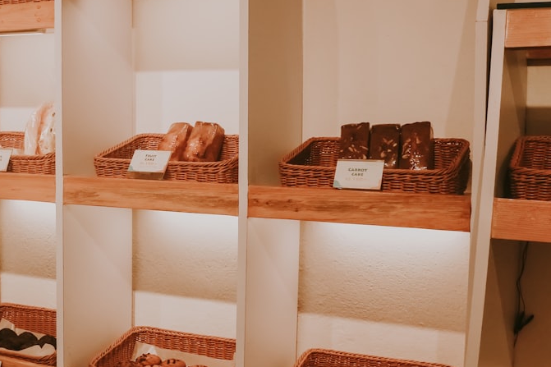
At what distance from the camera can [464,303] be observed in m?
2.07

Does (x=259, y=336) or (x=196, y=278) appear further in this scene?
(x=196, y=278)

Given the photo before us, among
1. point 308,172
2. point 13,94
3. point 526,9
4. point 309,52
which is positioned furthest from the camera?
point 13,94

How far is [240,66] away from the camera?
187 centimetres

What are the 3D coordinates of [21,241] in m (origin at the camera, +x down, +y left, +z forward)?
(0.23, 1.01, 2.76)

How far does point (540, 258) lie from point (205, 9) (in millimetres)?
1298

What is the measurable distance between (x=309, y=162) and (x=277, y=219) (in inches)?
8.1

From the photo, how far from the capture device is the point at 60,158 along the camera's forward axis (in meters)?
2.16

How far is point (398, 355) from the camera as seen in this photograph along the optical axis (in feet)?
7.10

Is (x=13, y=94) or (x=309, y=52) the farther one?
(x=13, y=94)

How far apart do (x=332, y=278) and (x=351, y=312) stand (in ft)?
0.38

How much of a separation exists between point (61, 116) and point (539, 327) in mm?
1510

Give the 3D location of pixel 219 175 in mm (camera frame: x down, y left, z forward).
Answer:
(-23, 155, 1967)

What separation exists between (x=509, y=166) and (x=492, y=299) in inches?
12.2

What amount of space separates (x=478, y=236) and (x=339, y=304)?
0.71m

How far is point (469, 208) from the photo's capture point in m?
1.67

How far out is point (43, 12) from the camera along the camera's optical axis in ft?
7.13

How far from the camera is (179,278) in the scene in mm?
2468

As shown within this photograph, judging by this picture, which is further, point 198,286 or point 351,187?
point 198,286

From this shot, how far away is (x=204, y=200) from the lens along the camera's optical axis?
1.96 m

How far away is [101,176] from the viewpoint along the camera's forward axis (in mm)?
2157

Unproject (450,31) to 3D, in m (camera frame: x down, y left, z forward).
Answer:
(-0.43, -0.49, 2.05)

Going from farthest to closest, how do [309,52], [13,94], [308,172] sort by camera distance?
[13,94], [309,52], [308,172]
